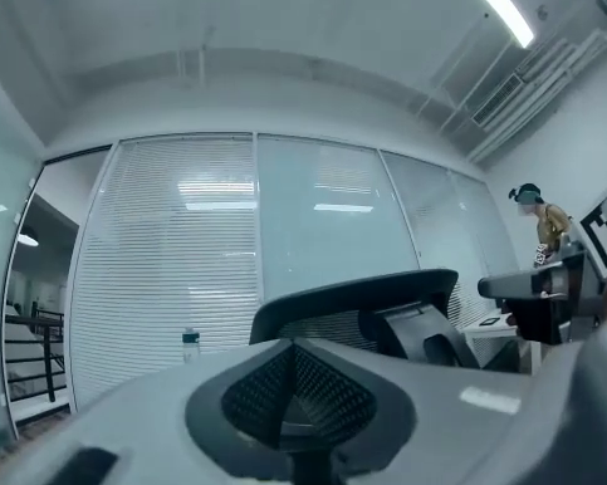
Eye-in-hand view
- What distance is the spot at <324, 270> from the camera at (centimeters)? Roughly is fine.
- Its depth is about 103 cm.
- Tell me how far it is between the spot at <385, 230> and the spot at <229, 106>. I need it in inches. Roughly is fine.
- ~63 in
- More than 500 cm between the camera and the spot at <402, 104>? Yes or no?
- no
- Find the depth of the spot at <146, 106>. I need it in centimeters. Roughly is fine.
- Its depth is about 114 cm.
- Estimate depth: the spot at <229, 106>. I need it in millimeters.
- Estimated at 1353 mm.
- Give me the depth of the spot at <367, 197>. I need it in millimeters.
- It's about 1332 mm away.
